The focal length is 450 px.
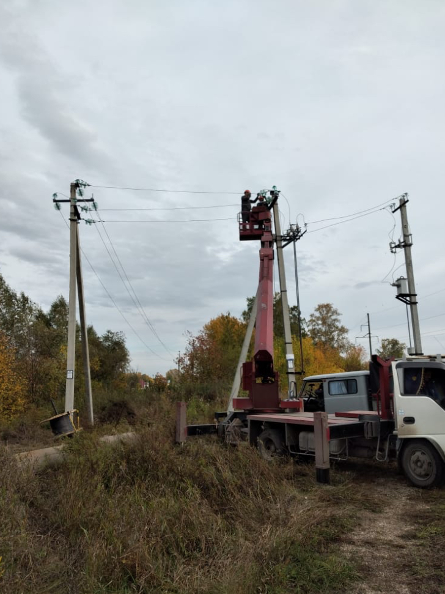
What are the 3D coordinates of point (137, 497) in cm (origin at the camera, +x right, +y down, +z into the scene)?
(-119, 281, 626)

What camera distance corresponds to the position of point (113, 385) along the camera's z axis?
3950 cm

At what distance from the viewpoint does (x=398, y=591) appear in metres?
3.86

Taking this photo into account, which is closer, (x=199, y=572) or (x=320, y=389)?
(x=199, y=572)

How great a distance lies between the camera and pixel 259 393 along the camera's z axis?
11.3 meters

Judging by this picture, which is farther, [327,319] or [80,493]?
[327,319]

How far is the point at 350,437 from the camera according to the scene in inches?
313

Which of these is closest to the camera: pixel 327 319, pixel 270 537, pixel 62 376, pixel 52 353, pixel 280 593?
pixel 280 593

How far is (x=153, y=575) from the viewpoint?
409 cm

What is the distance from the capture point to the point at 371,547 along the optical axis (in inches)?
191

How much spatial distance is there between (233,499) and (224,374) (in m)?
27.0

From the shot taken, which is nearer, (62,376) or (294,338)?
(62,376)

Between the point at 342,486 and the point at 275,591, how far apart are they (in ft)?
12.1

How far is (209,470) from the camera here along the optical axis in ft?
24.1

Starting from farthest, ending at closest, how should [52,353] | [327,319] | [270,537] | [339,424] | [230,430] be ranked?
[327,319] → [52,353] → [230,430] → [339,424] → [270,537]

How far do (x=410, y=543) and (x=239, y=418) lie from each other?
22.3 ft

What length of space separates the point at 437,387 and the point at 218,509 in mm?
4403

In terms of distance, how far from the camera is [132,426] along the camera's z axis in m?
16.4

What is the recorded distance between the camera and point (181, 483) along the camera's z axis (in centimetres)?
698

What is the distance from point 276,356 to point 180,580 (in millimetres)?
28721

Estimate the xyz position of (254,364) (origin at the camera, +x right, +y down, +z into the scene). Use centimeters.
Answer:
(81, 172, 1128)

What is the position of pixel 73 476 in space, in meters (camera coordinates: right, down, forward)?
(-2.35, 2.83, 7.04)

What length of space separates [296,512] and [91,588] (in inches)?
98.7
